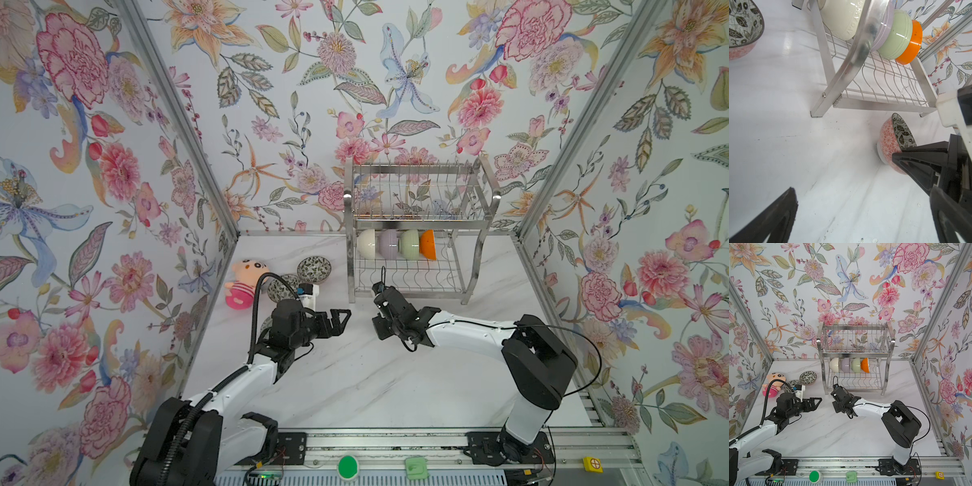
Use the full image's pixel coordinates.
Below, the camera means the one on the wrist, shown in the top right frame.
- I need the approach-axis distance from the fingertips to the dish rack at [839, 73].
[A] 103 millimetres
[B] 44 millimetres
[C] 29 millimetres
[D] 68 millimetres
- [A] 103 millimetres
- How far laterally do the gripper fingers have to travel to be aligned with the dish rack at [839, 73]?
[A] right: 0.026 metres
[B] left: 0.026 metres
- [B] left: 0.026 metres
